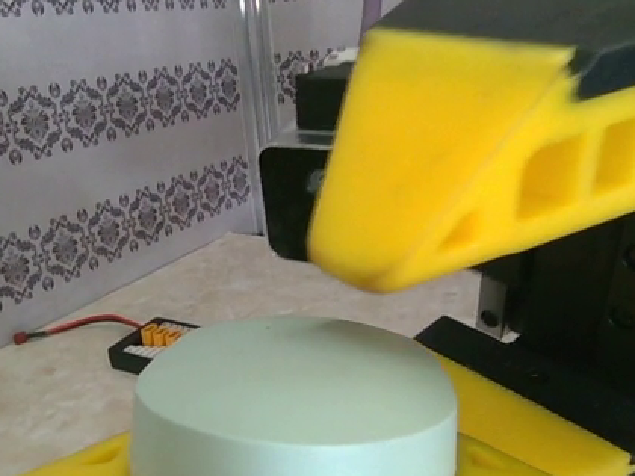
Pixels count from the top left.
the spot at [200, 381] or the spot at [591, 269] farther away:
spot at [591, 269]
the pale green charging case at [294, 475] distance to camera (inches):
2
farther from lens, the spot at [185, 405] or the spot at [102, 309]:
spot at [102, 309]
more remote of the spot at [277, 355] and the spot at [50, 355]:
spot at [50, 355]
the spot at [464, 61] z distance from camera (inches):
3
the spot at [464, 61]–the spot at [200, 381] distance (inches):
2
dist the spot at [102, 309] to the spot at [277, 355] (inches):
24
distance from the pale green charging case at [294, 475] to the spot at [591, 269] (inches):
4
